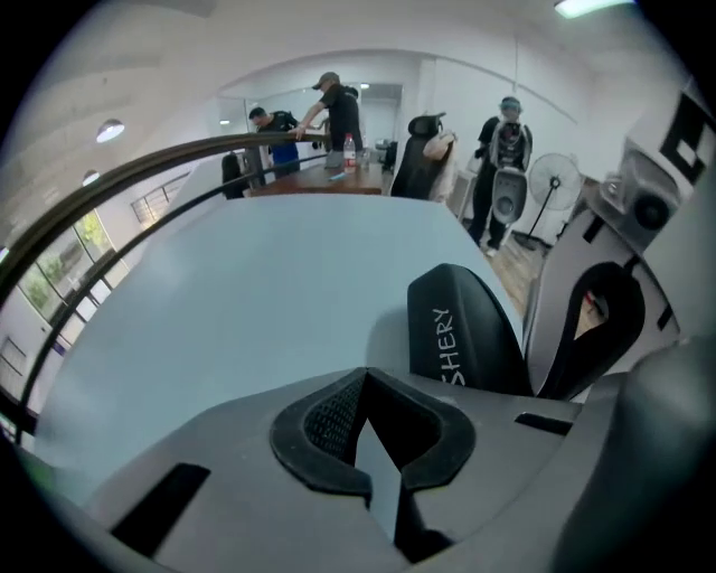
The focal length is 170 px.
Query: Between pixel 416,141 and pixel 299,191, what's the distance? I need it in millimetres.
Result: 873 millimetres
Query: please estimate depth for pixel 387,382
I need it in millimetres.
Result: 87 millimetres
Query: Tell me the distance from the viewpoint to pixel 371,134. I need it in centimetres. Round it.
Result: 450 centimetres
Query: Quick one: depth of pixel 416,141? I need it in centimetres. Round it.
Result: 90 centimetres
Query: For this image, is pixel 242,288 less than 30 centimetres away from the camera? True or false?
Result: true
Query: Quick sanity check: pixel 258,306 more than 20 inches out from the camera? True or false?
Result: false
